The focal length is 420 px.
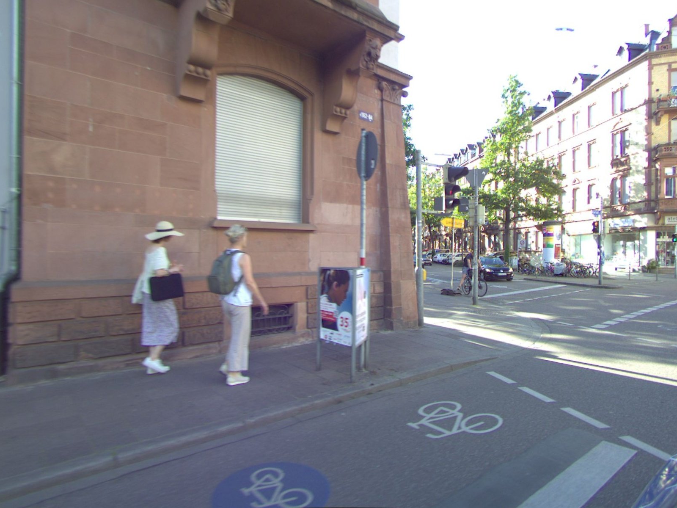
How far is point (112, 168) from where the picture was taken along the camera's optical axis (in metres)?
5.15

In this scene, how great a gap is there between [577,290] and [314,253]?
14.2 meters

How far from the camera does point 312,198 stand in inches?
279

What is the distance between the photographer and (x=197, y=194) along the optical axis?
583 centimetres

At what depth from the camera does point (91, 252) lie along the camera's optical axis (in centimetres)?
504

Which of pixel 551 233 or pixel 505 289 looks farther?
pixel 551 233

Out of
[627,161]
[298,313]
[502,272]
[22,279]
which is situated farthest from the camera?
[627,161]

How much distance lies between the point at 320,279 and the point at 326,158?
2.76 meters

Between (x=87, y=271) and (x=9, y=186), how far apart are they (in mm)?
1296

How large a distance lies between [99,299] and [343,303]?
290 cm

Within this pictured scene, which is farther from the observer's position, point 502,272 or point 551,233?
point 551,233

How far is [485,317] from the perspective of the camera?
977 cm

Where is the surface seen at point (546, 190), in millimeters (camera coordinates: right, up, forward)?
(19625, 5782, 39146)

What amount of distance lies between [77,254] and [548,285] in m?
19.2

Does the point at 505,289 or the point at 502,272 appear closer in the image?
the point at 505,289

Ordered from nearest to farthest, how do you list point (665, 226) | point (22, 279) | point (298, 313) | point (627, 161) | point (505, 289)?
point (22, 279)
point (298, 313)
point (505, 289)
point (665, 226)
point (627, 161)

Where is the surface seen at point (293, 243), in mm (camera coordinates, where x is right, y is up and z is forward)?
(-720, 165, 6847)

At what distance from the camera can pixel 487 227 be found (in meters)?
61.4

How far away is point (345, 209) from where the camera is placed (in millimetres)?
7522

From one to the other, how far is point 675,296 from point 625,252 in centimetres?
2446

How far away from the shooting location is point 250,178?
21.6 feet

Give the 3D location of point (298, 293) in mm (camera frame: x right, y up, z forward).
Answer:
(-635, -608, 6824)

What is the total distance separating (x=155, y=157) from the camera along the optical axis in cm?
550
